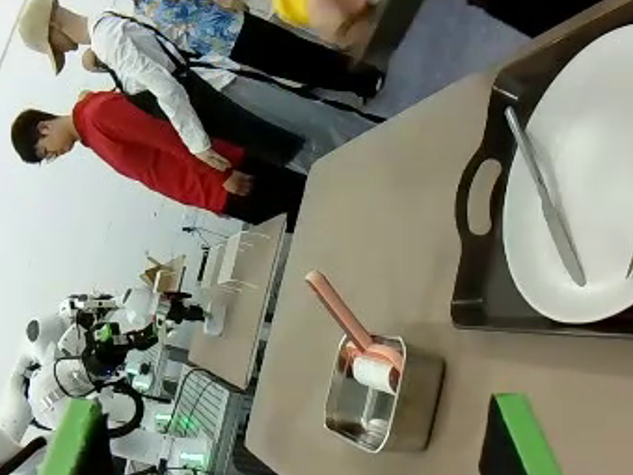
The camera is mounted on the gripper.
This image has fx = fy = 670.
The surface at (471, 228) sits 29.0 in from the camera.
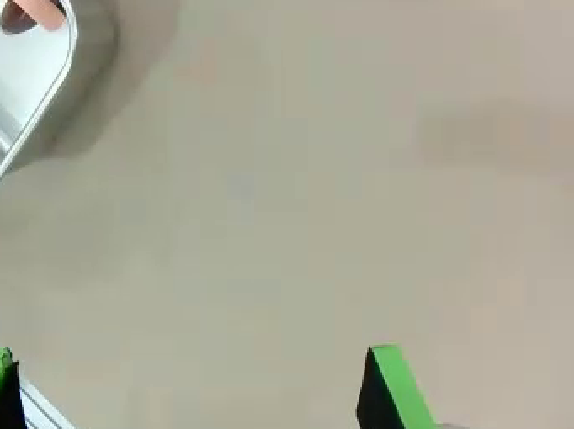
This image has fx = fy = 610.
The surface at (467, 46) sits 10.6 in from the camera.
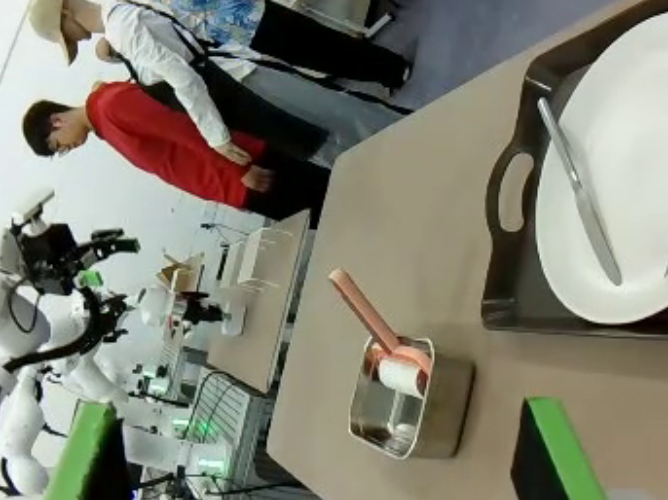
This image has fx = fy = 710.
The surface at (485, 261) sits 29.6 in from the camera.
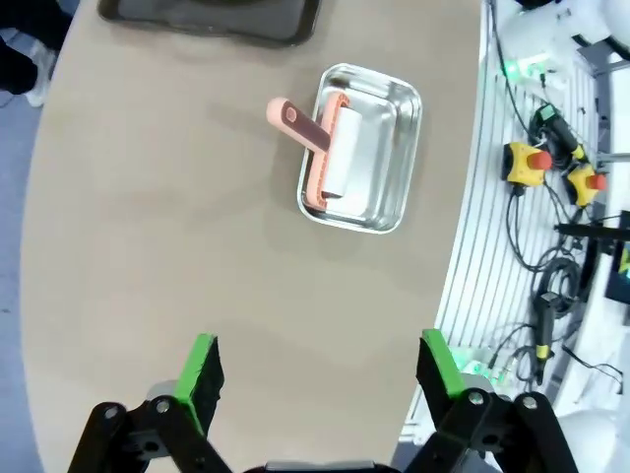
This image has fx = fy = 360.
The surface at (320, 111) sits 16.4 in from the camera.
